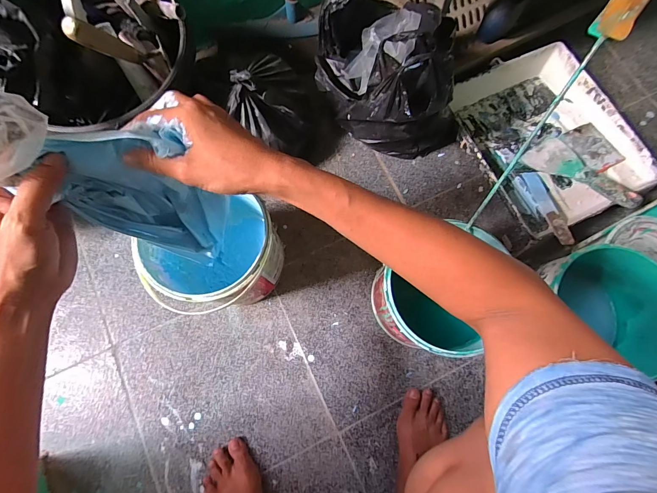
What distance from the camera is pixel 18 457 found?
249mm

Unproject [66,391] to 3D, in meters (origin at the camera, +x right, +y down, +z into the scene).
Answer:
(-0.454, 0.252, 0.578)

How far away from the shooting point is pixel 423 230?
25.2cm

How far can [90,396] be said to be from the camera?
583 millimetres

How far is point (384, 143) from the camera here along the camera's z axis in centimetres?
63.0

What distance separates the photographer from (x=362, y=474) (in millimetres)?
542

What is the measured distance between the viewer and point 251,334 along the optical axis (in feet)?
1.97

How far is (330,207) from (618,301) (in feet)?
1.78

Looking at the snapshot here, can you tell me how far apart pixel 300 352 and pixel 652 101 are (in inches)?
36.13

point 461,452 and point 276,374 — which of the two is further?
point 276,374

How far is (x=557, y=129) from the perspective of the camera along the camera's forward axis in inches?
26.21

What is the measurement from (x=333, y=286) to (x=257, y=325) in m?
0.16

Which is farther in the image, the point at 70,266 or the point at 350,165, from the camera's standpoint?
the point at 350,165

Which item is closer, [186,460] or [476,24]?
[186,460]

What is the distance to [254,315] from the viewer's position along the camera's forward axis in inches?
23.98

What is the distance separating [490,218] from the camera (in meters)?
0.65

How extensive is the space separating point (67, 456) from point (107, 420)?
0.255 ft

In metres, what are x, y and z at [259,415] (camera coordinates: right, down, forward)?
(-0.119, 0.292, 0.567)

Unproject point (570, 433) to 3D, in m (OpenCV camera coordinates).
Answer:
(0.119, 0.092, 0.159)

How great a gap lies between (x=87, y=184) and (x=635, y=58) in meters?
1.07

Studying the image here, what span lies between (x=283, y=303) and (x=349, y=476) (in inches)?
12.14

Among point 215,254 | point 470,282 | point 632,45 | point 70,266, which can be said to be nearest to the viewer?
point 470,282

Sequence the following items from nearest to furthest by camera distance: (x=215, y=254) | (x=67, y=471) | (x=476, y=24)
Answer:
(x=215, y=254) < (x=67, y=471) < (x=476, y=24)
